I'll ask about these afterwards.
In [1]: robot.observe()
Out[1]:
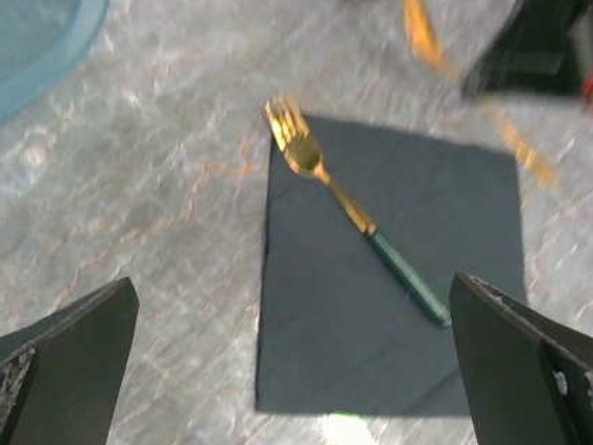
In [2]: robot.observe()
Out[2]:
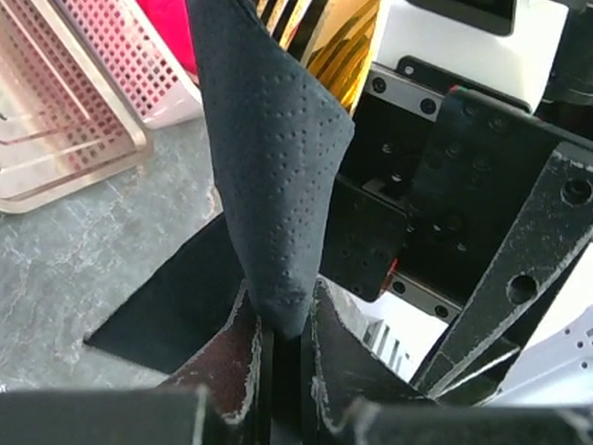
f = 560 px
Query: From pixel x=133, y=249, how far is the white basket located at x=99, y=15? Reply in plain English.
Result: Taking depth into account, pixel x=133, y=249 and the white basket located at x=99, y=15 are 27.2cm apart.
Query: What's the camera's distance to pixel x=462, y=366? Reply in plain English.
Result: From the viewpoint of this photo, pixel x=462, y=366 is 17.2cm away.
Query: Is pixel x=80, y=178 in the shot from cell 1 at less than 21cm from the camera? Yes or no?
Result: No.
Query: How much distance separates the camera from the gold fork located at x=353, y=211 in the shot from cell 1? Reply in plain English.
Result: The gold fork located at x=353, y=211 in the shot from cell 1 appears at a camera distance of 37.2cm.
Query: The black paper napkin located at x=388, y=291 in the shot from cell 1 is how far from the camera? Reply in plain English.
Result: The range from the camera to the black paper napkin located at x=388, y=291 in the shot from cell 1 is 36.9cm.
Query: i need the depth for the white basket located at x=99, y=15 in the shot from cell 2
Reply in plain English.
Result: The white basket located at x=99, y=15 in the shot from cell 2 is at a depth of 61.3cm.
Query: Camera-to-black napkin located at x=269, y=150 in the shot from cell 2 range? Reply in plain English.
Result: The black napkin located at x=269, y=150 in the shot from cell 2 has a depth from the camera of 10.0cm.
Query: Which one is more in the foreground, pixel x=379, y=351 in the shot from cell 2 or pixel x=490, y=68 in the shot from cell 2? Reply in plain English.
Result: Of pixel x=379, y=351 in the shot from cell 2 and pixel x=490, y=68 in the shot from cell 2, the shallower in depth is pixel x=490, y=68 in the shot from cell 2.
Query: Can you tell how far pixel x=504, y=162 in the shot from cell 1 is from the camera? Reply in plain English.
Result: Seen from the camera, pixel x=504, y=162 in the shot from cell 1 lies at a depth of 43.0cm.
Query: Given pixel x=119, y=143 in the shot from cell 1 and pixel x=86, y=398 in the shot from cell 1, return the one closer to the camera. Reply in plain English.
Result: Comparing pixel x=119, y=143 in the shot from cell 1 with pixel x=86, y=398 in the shot from cell 1, the nearer to the camera is pixel x=86, y=398 in the shot from cell 1.
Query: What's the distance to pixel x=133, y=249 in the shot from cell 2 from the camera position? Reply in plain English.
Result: The range from the camera to pixel x=133, y=249 in the shot from cell 2 is 54.7cm.
